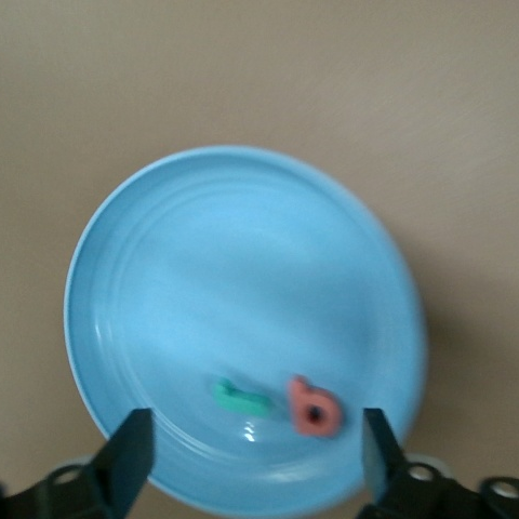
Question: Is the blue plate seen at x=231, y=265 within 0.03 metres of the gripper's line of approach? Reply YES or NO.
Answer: NO.

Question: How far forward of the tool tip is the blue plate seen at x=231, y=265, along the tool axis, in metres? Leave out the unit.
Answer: 0.072

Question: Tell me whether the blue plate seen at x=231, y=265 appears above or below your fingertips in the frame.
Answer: Above.

